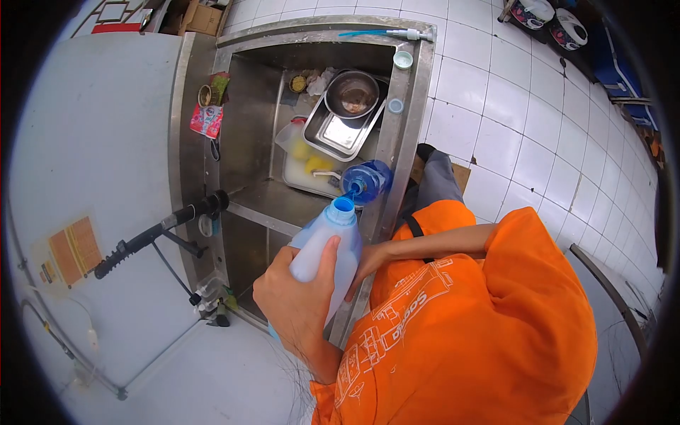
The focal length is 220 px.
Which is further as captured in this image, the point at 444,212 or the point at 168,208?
the point at 168,208

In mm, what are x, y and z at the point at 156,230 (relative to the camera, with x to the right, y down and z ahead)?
(-501, 35, 437)

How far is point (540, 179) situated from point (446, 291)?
1.429 metres

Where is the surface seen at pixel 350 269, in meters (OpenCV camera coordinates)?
(0.017, 0.081, 0.336)

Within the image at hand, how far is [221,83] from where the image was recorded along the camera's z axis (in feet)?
1.698

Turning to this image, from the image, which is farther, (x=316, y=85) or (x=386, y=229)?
(x=316, y=85)

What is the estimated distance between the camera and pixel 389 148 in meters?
0.451

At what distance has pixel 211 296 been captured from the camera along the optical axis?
0.797 metres

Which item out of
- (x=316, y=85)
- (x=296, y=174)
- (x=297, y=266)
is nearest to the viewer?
(x=297, y=266)

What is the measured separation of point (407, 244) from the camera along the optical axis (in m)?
0.383

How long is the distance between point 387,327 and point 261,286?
175 millimetres

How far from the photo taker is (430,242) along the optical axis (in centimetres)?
36.3

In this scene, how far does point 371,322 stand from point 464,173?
3.829 feet

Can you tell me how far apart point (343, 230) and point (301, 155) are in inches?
22.52

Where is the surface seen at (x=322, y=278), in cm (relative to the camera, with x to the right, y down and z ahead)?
(-1.8, 6.5, 22.5)

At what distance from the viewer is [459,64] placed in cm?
88.9

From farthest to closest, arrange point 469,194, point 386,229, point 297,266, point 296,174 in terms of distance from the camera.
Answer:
1. point 469,194
2. point 296,174
3. point 386,229
4. point 297,266

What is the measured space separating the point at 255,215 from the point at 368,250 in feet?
1.331

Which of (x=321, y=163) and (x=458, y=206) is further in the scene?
(x=321, y=163)

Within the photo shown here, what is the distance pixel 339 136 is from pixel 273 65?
1.415 feet

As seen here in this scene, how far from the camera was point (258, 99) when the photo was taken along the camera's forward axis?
690 millimetres

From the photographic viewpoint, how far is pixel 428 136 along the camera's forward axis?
1136 mm

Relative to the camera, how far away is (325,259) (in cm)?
23.9
